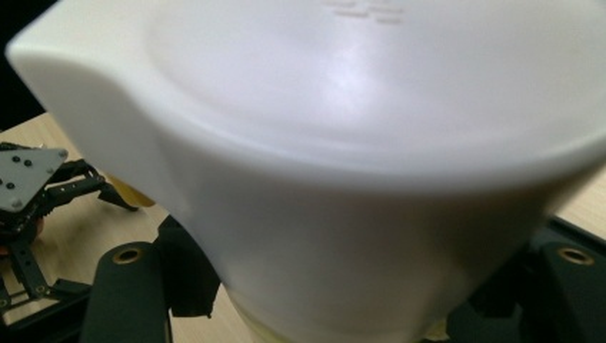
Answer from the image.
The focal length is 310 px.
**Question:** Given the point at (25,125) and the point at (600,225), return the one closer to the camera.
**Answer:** point at (600,225)

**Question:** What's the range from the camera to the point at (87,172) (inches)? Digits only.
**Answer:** 12.6

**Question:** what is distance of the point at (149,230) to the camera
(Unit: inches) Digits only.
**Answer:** 13.2

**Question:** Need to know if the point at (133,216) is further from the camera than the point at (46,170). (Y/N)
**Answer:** Y

